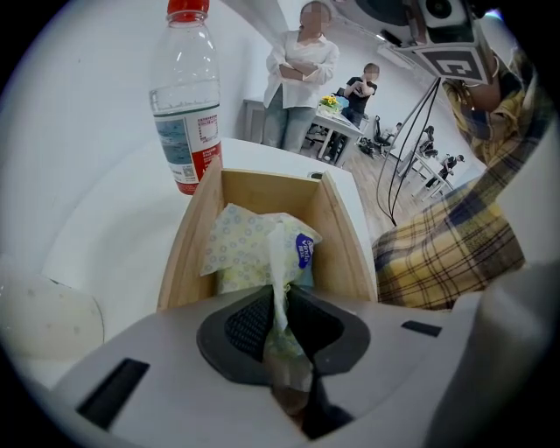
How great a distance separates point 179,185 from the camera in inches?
5.63

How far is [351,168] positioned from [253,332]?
226.2 cm

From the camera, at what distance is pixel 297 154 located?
1.072ft

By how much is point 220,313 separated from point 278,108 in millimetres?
1011

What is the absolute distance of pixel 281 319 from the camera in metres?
0.095

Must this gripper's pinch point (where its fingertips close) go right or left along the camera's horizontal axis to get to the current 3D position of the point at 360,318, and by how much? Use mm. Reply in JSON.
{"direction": "right", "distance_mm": 35}

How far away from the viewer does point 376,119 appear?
245.5cm

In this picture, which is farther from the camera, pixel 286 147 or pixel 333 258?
pixel 286 147

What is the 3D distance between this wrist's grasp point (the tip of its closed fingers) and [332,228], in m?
0.062

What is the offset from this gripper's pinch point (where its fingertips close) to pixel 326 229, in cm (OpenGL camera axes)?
(4.0, 4.6, -2.3)

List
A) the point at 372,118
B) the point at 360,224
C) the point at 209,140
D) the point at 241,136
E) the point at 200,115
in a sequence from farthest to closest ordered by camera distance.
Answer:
the point at 372,118 > the point at 241,136 > the point at 360,224 > the point at 209,140 > the point at 200,115

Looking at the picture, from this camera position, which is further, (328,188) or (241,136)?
(241,136)

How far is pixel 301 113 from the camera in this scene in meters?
0.703

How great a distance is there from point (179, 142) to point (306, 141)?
2.414m

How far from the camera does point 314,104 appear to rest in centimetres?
67.3

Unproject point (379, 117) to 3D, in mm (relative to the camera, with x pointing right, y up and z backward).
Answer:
(2545, 2722, -2405)

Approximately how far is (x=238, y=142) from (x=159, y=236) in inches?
11.59

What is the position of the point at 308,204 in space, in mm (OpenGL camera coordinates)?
(36, 24, -169)

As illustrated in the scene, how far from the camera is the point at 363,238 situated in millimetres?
211

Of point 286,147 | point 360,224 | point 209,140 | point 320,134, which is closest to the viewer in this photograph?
point 209,140

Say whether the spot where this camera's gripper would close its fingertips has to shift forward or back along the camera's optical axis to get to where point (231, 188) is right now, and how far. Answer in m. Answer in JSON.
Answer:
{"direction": "forward", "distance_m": 0.040}

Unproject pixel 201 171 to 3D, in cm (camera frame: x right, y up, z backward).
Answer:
(-9.2, 6.0, -13.5)

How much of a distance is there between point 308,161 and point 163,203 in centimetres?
32.5

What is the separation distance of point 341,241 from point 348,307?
0.050 metres

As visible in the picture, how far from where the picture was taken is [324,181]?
135mm

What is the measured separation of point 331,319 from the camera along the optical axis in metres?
0.062
